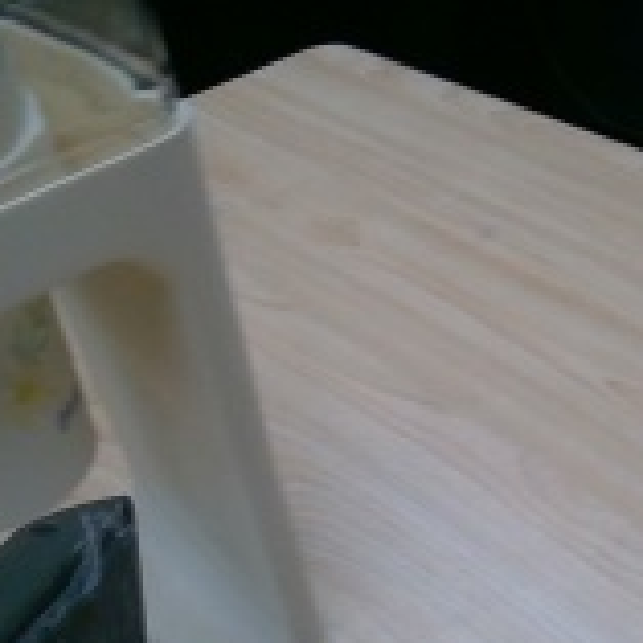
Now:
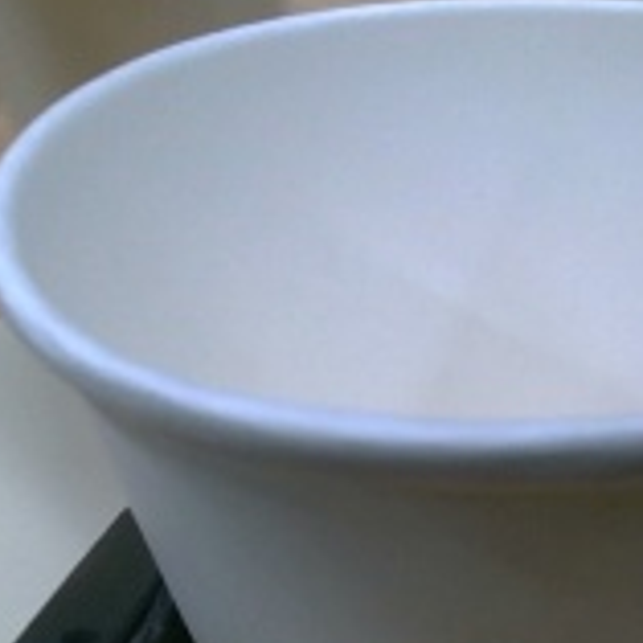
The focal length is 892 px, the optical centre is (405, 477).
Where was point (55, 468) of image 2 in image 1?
hidden
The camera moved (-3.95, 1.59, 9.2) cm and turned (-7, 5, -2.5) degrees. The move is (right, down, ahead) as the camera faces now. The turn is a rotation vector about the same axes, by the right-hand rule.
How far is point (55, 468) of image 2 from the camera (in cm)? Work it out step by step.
Same point in image 1: hidden, so can't triangulate
Depth ≈ 20.9 cm
